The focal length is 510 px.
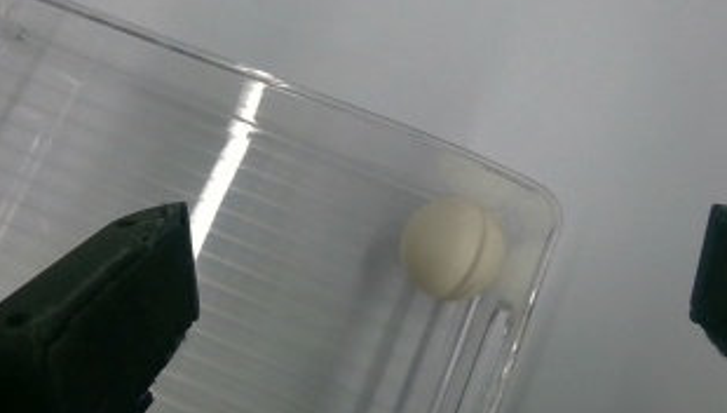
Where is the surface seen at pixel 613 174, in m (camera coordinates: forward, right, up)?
(0.225, 0.114, 0.015)

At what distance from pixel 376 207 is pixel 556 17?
124mm

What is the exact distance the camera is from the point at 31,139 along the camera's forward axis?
24.3 cm

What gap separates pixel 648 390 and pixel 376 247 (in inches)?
5.32

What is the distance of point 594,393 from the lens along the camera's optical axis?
219mm

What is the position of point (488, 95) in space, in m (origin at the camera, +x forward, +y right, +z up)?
(0.231, 0.058, 0.052)

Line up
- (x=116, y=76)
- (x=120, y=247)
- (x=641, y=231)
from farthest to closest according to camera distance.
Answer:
(x=116, y=76)
(x=641, y=231)
(x=120, y=247)

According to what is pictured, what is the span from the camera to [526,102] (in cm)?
23.0

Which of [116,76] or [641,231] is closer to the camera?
[641,231]

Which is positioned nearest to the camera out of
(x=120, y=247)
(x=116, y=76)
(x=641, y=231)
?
(x=120, y=247)

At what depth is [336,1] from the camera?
0.240 m

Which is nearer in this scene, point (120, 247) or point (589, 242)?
point (120, 247)

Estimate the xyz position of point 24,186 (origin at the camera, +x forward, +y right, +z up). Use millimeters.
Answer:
(242, -154, 9)

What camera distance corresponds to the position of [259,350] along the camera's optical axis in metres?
0.229

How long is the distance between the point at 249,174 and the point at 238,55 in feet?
0.188

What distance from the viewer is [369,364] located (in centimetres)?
22.5

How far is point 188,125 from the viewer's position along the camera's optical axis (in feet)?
0.782

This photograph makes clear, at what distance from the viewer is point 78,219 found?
0.783ft

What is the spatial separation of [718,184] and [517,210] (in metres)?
0.094

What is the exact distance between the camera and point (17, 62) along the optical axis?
0.247 m

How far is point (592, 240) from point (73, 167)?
23.8 centimetres

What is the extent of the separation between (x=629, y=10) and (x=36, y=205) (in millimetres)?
290

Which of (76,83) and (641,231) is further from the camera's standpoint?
(76,83)
